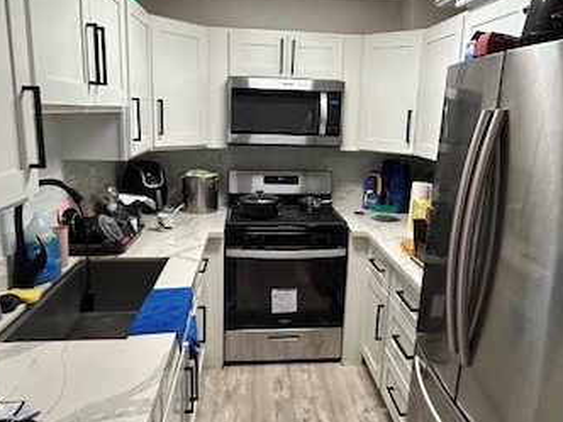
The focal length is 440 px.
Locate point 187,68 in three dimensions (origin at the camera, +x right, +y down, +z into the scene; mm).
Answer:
(-566, -874, 2736)

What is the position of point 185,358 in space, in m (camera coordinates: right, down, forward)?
(-0.34, 0.53, 1.64)

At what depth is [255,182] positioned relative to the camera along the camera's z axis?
313 centimetres

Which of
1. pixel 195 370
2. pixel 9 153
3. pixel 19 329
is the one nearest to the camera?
pixel 9 153

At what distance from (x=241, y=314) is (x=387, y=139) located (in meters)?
1.44

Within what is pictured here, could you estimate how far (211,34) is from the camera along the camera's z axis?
2785mm

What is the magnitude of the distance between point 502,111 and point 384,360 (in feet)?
5.42

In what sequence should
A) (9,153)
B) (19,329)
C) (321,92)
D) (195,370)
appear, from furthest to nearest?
(321,92) → (195,370) → (19,329) → (9,153)

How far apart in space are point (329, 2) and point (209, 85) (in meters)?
1.06

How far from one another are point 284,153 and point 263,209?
62 cm

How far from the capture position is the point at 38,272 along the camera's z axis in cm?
166

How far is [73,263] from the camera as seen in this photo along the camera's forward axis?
1.93 metres

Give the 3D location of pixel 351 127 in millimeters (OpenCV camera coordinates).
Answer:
(480, -557, 2933)

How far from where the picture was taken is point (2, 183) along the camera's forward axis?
1.01 metres

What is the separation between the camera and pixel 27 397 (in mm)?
1064

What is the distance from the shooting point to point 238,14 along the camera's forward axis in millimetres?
3048

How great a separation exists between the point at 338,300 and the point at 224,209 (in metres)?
1.02

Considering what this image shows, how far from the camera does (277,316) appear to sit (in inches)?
109

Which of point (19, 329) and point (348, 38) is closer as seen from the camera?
point (19, 329)

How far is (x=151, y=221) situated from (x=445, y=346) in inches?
76.1

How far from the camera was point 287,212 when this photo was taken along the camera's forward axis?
301cm

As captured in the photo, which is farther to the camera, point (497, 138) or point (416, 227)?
point (416, 227)

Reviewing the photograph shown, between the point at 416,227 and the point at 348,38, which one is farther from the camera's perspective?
the point at 348,38
